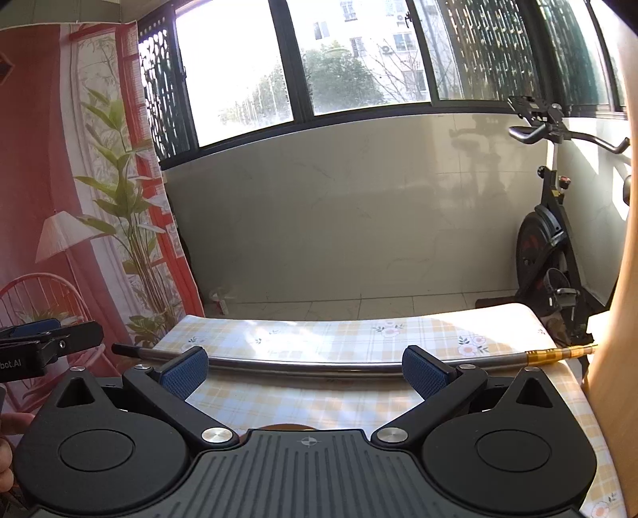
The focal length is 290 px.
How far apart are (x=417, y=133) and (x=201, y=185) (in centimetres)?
127.6

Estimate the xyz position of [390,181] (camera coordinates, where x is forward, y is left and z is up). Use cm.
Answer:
(139.5, -42.6, 48.6)

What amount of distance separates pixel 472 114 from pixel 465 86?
26.9cm

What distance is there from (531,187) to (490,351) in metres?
1.24

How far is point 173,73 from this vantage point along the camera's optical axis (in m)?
1.54

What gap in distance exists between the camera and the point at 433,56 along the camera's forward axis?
3.779 feet

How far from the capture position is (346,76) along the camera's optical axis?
134.2 centimetres

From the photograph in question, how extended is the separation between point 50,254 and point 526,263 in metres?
1.87

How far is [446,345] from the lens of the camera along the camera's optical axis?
515 mm

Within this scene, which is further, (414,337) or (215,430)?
(414,337)

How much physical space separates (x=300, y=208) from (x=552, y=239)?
1249 millimetres

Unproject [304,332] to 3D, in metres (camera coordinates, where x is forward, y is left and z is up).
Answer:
(0.669, 0.004, -0.121)

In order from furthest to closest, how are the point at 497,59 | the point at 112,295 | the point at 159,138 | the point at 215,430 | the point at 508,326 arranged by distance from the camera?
the point at 159,138
the point at 497,59
the point at 112,295
the point at 508,326
the point at 215,430

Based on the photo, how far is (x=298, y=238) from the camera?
65.92 inches

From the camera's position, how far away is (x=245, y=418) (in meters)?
0.45

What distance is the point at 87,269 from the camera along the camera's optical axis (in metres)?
0.82

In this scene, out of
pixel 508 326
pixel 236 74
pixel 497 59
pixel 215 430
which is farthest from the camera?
pixel 236 74

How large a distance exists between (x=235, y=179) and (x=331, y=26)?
1082 millimetres

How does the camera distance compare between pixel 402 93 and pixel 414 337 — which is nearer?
pixel 414 337

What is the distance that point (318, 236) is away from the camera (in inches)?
64.30

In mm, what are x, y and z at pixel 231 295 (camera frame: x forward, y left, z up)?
(1968, 500, -110)

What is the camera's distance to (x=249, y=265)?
1.84 metres

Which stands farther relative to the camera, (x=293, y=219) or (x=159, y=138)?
(x=159, y=138)
